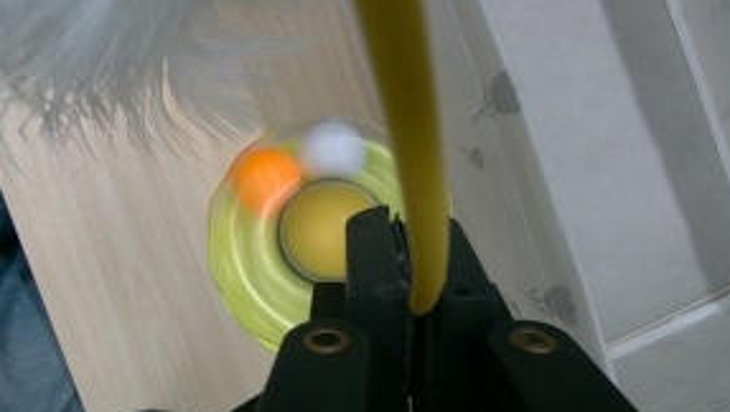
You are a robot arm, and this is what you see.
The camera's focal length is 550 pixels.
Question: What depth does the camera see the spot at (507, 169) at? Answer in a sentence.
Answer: Its depth is about 0.250 m.

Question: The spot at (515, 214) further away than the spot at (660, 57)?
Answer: no

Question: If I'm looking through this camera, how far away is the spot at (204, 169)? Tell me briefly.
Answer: Somewhere near 0.397 m.

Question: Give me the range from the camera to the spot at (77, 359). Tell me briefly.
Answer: Approximately 0.373 m.

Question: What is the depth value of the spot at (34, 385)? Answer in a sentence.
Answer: The depth is 0.391 m.

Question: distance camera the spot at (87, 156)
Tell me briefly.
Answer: 0.383 m, roughly.

